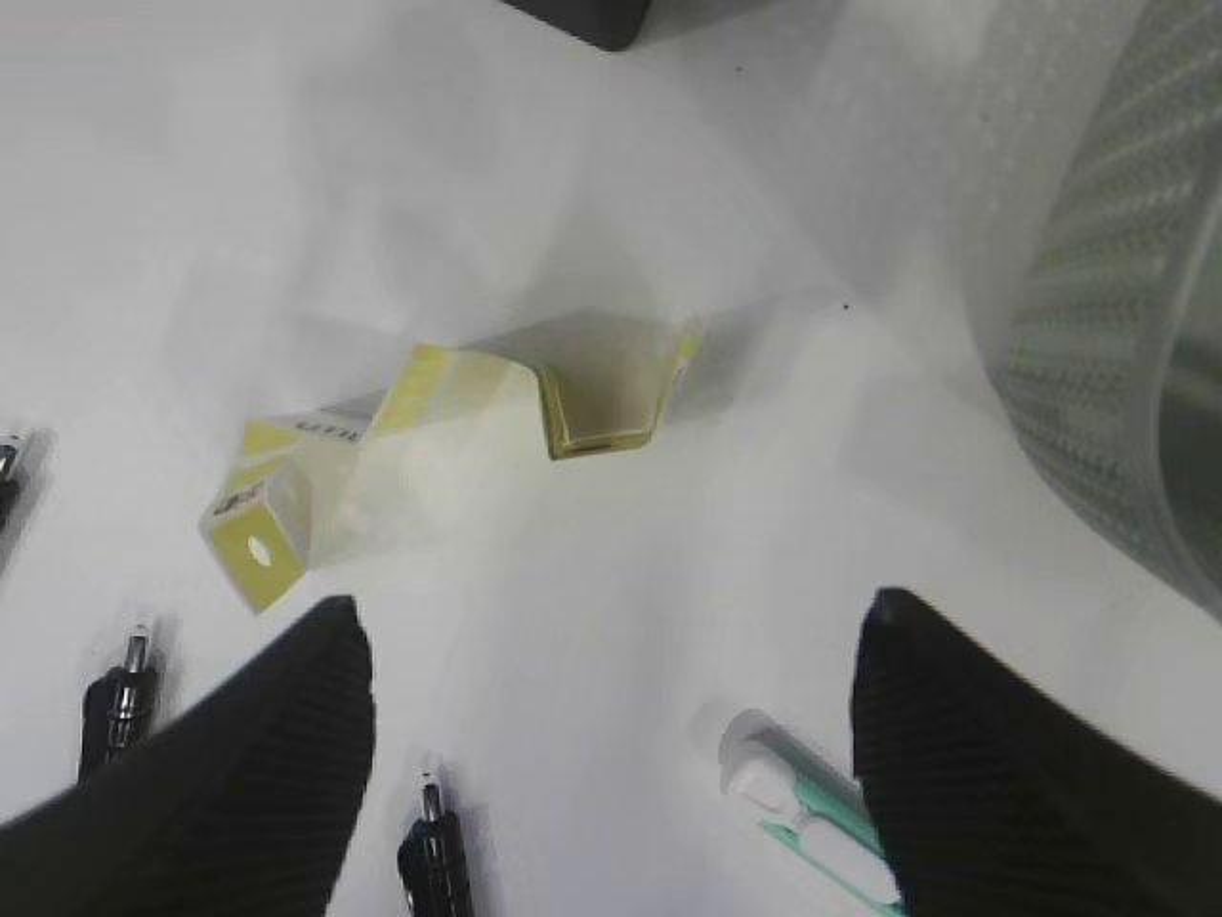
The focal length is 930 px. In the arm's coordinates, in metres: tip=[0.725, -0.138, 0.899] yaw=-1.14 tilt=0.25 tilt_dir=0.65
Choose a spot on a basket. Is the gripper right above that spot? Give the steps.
Basket: pixel (1127, 363)
Going straight down, the gripper lands at: (621, 453)
Offset right in the picture ≈ 0.075 m
Offset up in the picture ≈ 0.031 m
Picture right, in the arm's axes = (cos(yaw), sin(yaw)) = (cos(-1.14), sin(-1.14)) = (0.418, -0.909)
Picture up, in the arm's axes = (-sin(yaw), cos(yaw)) = (0.909, 0.418)
Move = offset right × picture right + offset up × picture up = 0.075 × (0.418, -0.909) + 0.031 × (0.909, 0.418) = (0.060, -0.055) m
New position = tip + move = (0.725, -0.138) + (0.060, -0.055) = (0.785, -0.193) m
Length of the move = √(0.060² + (-0.055)²) = 0.081 m
Lined up (within 0.02 m)? 0.081 ≥ 0.02, so no
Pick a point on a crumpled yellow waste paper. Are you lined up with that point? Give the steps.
Crumpled yellow waste paper: pixel (480, 440)
Going straight down, the gripper lands at: (621, 453)
Offset right in the picture ≈ -0.034 m
Offset up in the picture ≈ 0.002 m
Picture right, in the arm's axes = (cos(yaw), sin(yaw)) = (cos(-1.14), sin(-1.14)) = (0.418, -0.909)
Picture up, in the arm's axes = (-sin(yaw), cos(yaw)) = (0.909, 0.418)
Move = offset right × picture right + offset up × picture up = -0.034 × (0.418, -0.909) + 0.002 × (0.909, 0.418) = (-0.012, 0.032) m
New position = tip + move = (0.725, -0.138) + (-0.012, 0.032) = (0.713, -0.106) m
Length of the move = √((-0.012)² + 0.032²) = 0.034 m
Lined up (within 0.02 m)? 0.034 ≥ 0.02, so no
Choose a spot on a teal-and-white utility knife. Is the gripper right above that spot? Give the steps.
Teal-and-white utility knife: pixel (802, 803)
Going straight down, the gripper lands at: (621, 453)
Offset right in the picture ≈ 0.041 m
Offset up in the picture ≈ -0.078 m
Picture right, in the arm's axes = (cos(yaw), sin(yaw)) = (cos(-1.14), sin(-1.14)) = (0.418, -0.909)
Picture up, in the arm's axes = (-sin(yaw), cos(yaw)) = (0.909, 0.418)
Move = offset right × picture right + offset up × picture up = 0.041 × (0.418, -0.909) + (-0.078) × (0.909, 0.418) = (-0.054, -0.070) m
New position = tip + move = (0.725, -0.138) + (-0.054, -0.070) = (0.671, -0.208) m
Length of the move = √((-0.054)² + (-0.070)²) = 0.088 m
Lined up (within 0.02 m)? 0.088 ≥ 0.02, so no
